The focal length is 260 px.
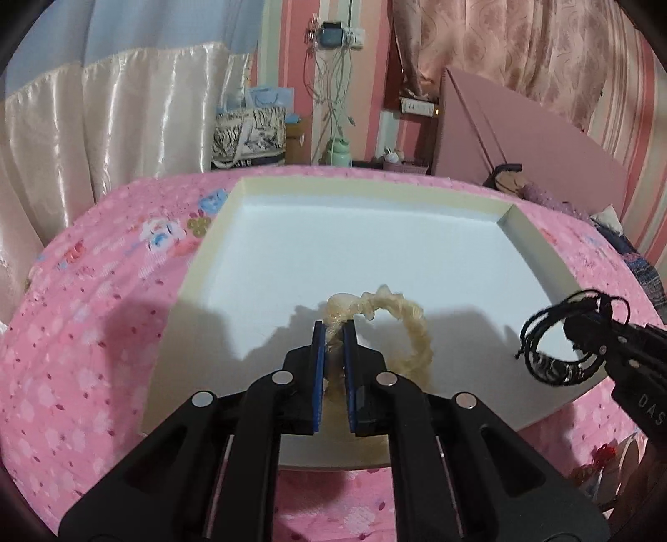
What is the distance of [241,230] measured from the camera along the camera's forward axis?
8.96 inches

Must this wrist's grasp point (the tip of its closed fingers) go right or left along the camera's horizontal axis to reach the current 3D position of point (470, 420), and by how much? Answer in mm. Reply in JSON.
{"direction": "right", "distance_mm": 39}

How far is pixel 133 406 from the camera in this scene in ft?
0.33

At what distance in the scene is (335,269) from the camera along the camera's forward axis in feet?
0.66

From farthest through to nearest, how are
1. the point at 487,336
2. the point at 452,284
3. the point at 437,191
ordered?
1. the point at 437,191
2. the point at 452,284
3. the point at 487,336

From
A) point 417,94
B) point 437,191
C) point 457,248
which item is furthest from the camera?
point 417,94

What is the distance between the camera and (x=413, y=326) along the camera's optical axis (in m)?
0.13

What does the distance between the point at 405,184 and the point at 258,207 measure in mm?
157

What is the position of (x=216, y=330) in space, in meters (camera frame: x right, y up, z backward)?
(-0.076, -0.041, -0.151)

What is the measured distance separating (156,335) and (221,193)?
169 mm

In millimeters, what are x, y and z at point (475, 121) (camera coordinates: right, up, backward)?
(606, 616, -846)

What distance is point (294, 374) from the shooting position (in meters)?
0.09

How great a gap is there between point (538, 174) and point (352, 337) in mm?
1439

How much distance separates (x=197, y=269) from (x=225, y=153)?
22.69 inches

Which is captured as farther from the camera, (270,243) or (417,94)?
(417,94)

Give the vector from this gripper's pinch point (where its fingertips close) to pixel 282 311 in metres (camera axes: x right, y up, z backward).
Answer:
(-0.034, 0.005, -0.038)

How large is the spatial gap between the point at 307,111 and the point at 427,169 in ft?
1.88

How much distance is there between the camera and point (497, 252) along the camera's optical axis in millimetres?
239

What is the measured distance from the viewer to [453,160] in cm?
94.5

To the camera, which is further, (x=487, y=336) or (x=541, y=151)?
(x=541, y=151)

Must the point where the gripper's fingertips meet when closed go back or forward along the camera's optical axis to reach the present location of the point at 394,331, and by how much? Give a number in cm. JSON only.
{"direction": "forward", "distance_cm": 3.2}

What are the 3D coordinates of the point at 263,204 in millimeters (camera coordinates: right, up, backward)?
(-72, 64, -256)

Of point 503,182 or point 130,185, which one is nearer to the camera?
point 130,185

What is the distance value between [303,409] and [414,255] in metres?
0.18

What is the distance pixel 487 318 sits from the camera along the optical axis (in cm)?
17.4

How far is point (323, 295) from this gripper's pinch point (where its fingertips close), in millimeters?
53

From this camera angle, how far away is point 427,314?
175 millimetres
